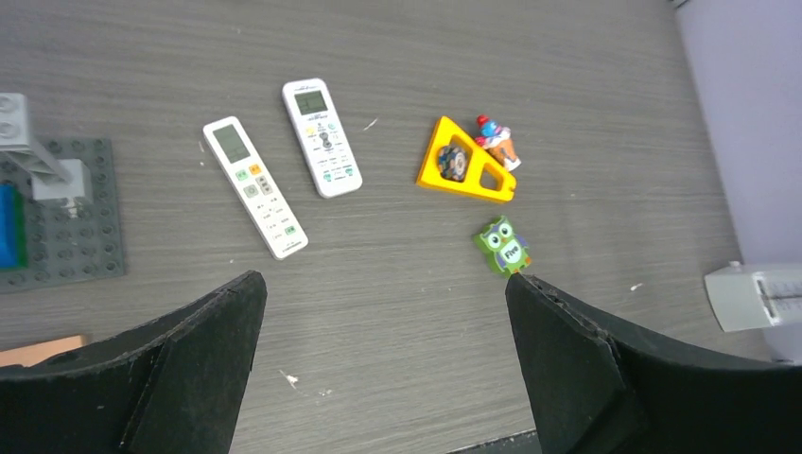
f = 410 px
[INFO] the small figurine at (494, 141) horizontal side vs hand: right
[INFO] the remote at (279, 229) left-right relation to gripper: left
[INFO] the yellow triangle block at (446, 134) left/right of gripper: right
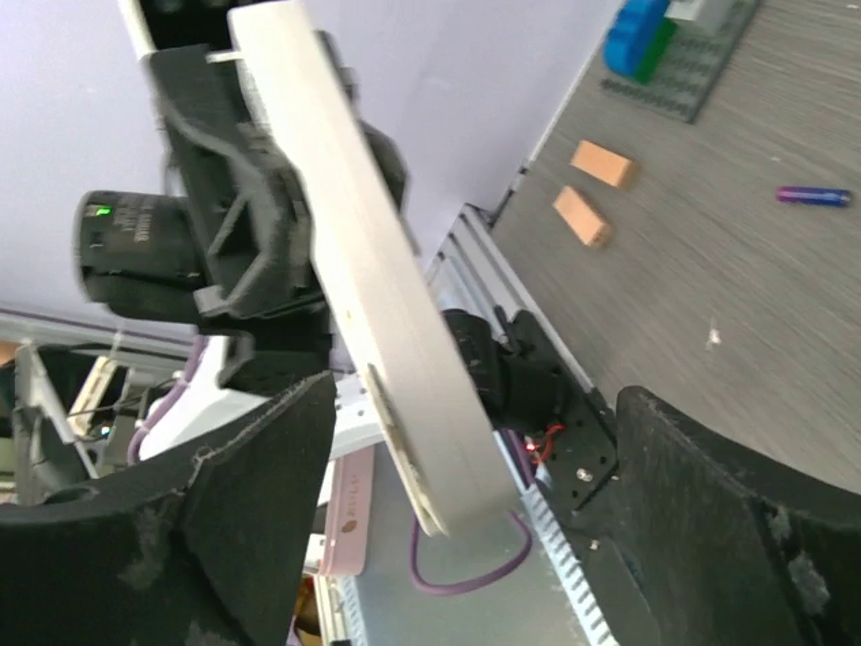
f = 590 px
[INFO] the purple-blue battery at (792, 193) horizontal side vs hand: right
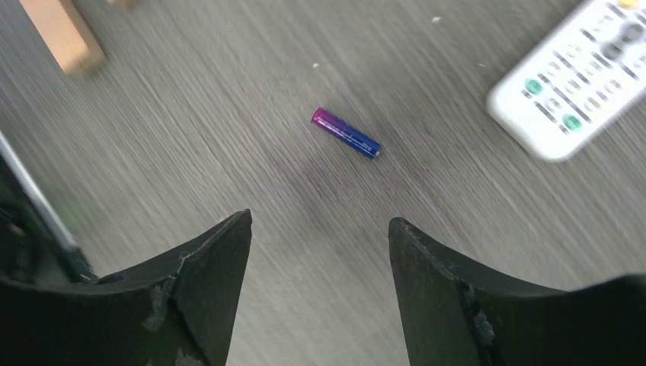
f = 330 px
[INFO] the remote at (570, 87) horizontal side vs hand: right
